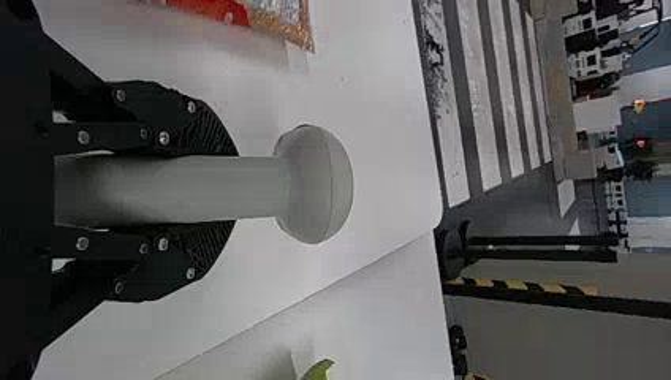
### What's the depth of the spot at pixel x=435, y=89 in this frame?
around 7.8 feet

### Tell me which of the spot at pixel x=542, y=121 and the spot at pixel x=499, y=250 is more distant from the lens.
the spot at pixel x=542, y=121

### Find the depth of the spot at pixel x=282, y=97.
around 1.1 feet

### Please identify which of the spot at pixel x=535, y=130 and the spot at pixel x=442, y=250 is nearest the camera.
the spot at pixel x=442, y=250

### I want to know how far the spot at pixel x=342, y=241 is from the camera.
around 1.2 feet

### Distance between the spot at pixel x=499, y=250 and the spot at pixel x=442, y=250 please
around 1.1 feet

